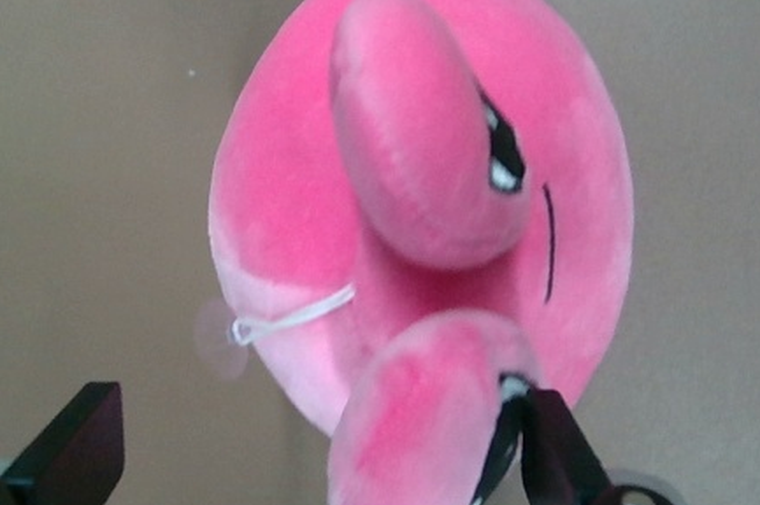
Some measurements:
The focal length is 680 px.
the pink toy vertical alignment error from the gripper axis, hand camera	up 6.2 centimetres
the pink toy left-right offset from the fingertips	right 2.0 centimetres
